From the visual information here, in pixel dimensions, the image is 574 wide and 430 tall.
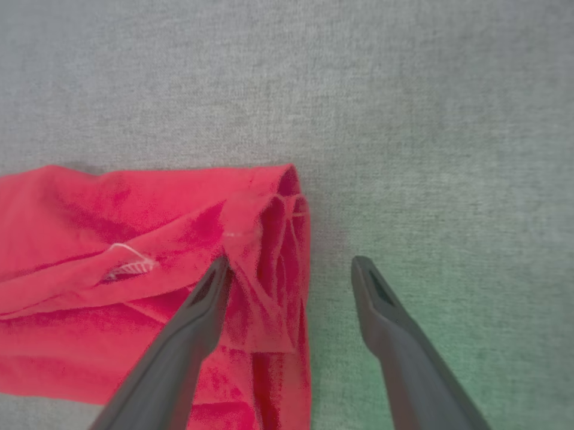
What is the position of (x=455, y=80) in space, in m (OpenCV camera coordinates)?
(0.070, -0.056, 0.120)

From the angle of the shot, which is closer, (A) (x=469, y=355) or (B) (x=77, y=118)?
(A) (x=469, y=355)

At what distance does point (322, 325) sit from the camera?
124 millimetres

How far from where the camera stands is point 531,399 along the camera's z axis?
0.102 meters

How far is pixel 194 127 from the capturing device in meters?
0.151

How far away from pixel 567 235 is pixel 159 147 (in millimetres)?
184

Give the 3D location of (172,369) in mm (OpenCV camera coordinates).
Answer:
(-25, 34, 63)

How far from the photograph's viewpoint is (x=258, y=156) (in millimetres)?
140

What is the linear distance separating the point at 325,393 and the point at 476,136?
12.2 cm

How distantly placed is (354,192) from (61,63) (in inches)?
7.83

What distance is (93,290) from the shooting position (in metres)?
0.132

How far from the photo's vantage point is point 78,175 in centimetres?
14.4

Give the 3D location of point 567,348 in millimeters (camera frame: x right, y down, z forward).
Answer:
(100, 48, 100)

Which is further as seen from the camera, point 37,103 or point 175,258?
point 37,103

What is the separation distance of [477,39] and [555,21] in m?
0.030

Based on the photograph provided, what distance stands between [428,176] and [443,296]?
0.048 m

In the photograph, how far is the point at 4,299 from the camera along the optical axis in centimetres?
14.1

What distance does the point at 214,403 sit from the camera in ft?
0.411

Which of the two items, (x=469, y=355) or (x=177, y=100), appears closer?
(x=469, y=355)

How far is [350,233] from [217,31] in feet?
0.410

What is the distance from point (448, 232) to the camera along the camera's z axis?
0.115 metres
